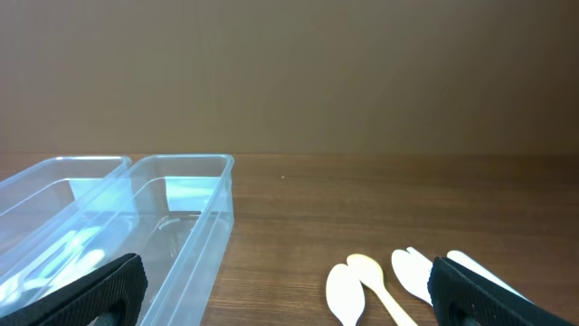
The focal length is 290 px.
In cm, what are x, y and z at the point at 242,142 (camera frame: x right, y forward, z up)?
(-9.6, 63.3, 4.2)

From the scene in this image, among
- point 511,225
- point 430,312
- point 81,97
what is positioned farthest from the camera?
point 81,97

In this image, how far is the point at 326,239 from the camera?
0.379 meters

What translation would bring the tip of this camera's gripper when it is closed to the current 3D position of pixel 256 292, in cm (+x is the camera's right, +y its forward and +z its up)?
(-3.2, 21.1, -10.2)

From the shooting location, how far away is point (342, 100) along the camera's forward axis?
22.44 inches

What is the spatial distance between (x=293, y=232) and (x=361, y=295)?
131 millimetres

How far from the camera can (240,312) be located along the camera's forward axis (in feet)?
0.938

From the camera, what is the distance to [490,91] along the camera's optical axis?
532 millimetres

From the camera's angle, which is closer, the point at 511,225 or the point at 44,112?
the point at 511,225

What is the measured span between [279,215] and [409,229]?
18.0 cm

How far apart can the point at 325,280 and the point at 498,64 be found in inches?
19.15

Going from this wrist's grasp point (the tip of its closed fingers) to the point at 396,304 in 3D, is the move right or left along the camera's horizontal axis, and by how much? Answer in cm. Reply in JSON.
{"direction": "right", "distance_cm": 10.8}

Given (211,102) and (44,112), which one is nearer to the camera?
(211,102)

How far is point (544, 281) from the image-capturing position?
30.7cm

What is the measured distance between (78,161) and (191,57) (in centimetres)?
27.4

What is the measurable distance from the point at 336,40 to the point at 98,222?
462mm

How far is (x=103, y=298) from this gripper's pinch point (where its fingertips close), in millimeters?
51

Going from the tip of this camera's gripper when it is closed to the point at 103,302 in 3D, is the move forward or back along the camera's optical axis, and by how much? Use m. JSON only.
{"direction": "back", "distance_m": 0.021}

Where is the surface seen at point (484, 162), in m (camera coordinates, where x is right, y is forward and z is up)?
(0.378, 0.556, -0.001)

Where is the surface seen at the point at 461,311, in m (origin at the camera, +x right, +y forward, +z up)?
(0.047, 0.078, -0.040)

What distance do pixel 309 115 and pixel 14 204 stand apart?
0.468 m

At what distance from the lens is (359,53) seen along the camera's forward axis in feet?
1.727

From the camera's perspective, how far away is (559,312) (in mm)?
275

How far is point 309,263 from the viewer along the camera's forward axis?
34.3 cm

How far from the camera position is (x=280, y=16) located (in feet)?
1.678

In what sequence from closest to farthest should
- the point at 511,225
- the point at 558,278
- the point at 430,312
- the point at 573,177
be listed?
the point at 430,312, the point at 558,278, the point at 511,225, the point at 573,177

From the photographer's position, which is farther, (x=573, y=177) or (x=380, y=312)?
(x=573, y=177)
